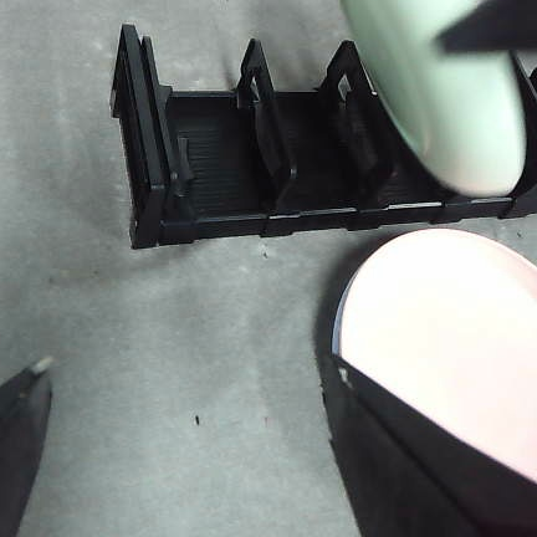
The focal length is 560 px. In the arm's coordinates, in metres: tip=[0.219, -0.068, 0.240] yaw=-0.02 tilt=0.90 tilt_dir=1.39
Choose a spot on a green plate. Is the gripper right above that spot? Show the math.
Green plate: at (428, 64)
Spot straight below the gripper: (113, 492)
Offset right in the picture ≈ 0.095 m
Offset up in the picture ≈ 0.130 m
Picture right, in the arm's axes = (cos(yaw), sin(yaw)) = (cos(-0.02), sin(-0.02)) = (1.000, -0.020)
Picture up, in the arm's axes = (-sin(yaw), cos(yaw)) = (0.020, 1.000)
Move = offset right * picture right + offset up * picture up = 0.095 * (1.000, -0.020) + 0.130 * (0.020, 1.000) = (0.098, 0.128) m
New position = tip + move = (0.219, -0.068) + (0.098, 0.128) = (0.317, 0.060) m
Distance to move = sqrt(0.098^2 + 0.128^2) = 0.161 m
Lined up (within 0.02 m)? 0.161 >= 0.02, so no
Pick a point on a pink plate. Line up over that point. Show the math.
Pink plate: at (479, 339)
Spot straight below the gripper: (113, 492)
Offset right in the picture ≈ 0.247 m
Offset up in the picture ≈ 0.102 m
Picture right, in the arm's axes = (cos(yaw), sin(yaw)) = (cos(-0.02), sin(-0.02)) = (1.000, -0.020)
Picture up, in the arm's axes = (-sin(yaw), cos(yaw)) = (0.020, 1.000)
Move = offset right * picture right + offset up * picture up = 0.247 * (1.000, -0.020) + 0.102 * (0.020, 1.000) = (0.249, 0.097) m
New position = tip + move = (0.219, -0.068) + (0.249, 0.097) = (0.468, 0.029) m
Distance to move = sqrt(0.249^2 + 0.097^2) = 0.267 m
Lined up before the move (within 0.02 m)? 0.267 >= 0.02, so no
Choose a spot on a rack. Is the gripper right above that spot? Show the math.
Rack: at (215, 175)
Spot straight below the gripper: (113, 492)
Offset right in the picture ≈ 0.058 m
Offset up in the picture ≈ 0.206 m
Picture right, in the arm's axes = (cos(yaw), sin(yaw)) = (cos(-0.02), sin(-0.02)) = (1.000, -0.020)
Picture up, in the arm's axes = (-sin(yaw), cos(yaw)) = (0.020, 1.000)
Move = offset right * picture right + offset up * picture up = 0.058 * (1.000, -0.020) + 0.206 * (0.020, 1.000) = (0.062, 0.205) m
New position = tip + move = (0.219, -0.068) + (0.062, 0.205) = (0.281, 0.137) m
Distance to move = sqrt(0.062^2 + 0.205^2) = 0.214 m
Lined up (within 0.02 m)? 0.214 >= 0.02, so no
